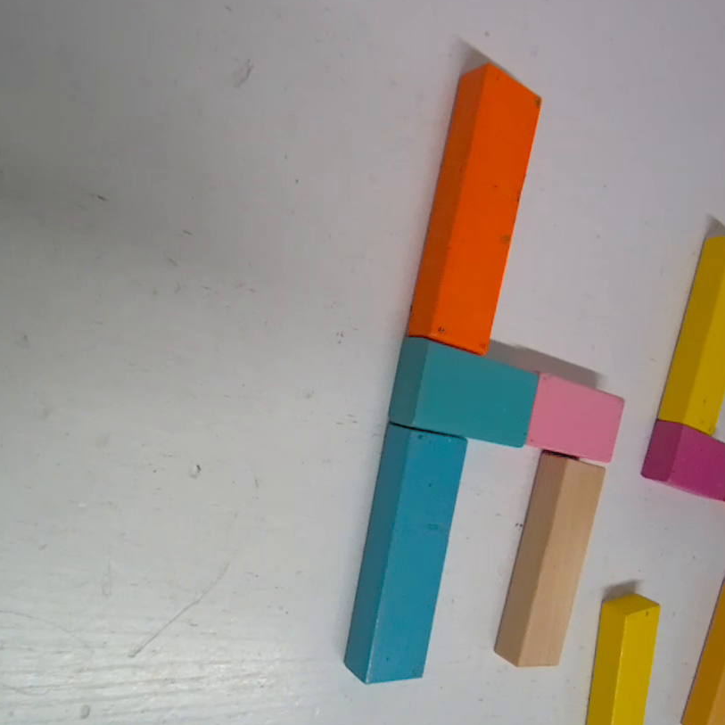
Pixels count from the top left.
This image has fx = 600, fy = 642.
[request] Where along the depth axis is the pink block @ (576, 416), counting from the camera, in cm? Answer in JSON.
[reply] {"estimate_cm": 25.5}
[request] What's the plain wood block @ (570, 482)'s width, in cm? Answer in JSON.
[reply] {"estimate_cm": 3.1}
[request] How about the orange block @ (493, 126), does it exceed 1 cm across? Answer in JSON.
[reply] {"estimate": true}
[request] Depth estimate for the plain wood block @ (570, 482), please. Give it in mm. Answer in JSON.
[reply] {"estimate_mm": 260}
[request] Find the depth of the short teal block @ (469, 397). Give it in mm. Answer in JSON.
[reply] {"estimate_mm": 222}
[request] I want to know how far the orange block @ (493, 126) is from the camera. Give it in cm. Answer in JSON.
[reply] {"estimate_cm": 20.8}
